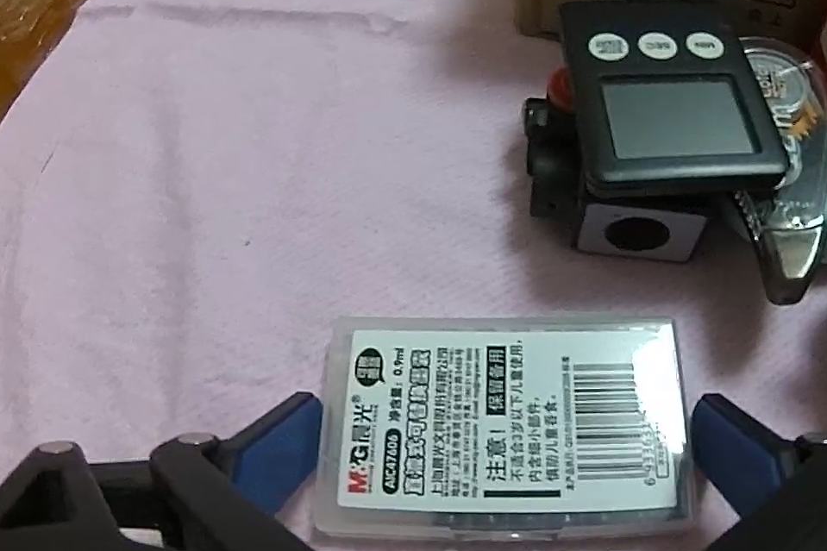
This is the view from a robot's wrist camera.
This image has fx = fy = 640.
Pick the barcode label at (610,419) as your reference: is the pink cloth at (266,139) to the left or to the right in the frame?
left
Is the barcode label narrow enough for gripper fingers that max out at 3.6 cm? True or false?
true
To head to the pink cloth at (266,139), should the barcode label move down or up in the image?
up
